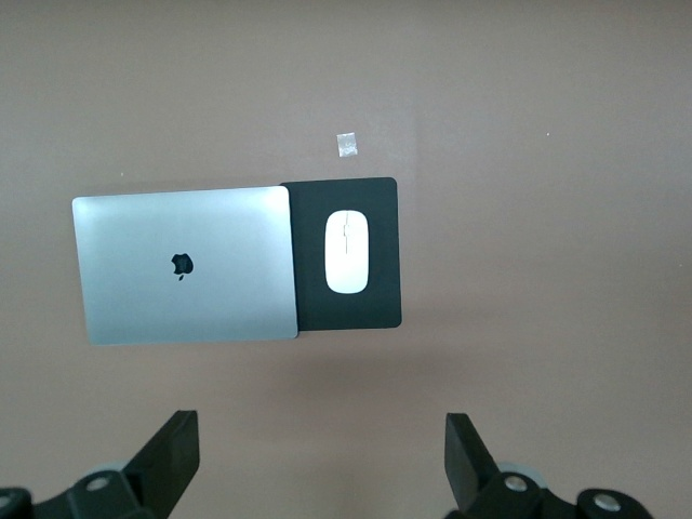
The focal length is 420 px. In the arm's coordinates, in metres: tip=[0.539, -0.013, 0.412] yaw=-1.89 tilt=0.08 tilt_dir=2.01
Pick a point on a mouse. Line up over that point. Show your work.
Mouse: at (347, 251)
Where the gripper would land: (358, 267)
Error right in the image ≈ -0.015 m
Error up in the image ≈ 0.022 m
Image right, in the arm's axes = (cos(yaw), sin(yaw)) = (cos(-1.89), sin(-1.89)) = (-0.314, -0.949)
Image up, in the arm's axes = (-sin(yaw), cos(yaw)) = (0.949, -0.314)
Move = error right × image right + error up × image up = -0.015 × (-0.314, -0.949) + 0.022 × (0.949, -0.314) = (0.026, 0.007) m
Target = tip + move = (0.539, -0.013) + (0.026, 0.007) = (0.565, -0.006) m
Length of the move = √(0.026² + 0.007²) = 0.027 m
Lined up to begin with (within 0.02 m)? 0.027 ≥ 0.02, so no
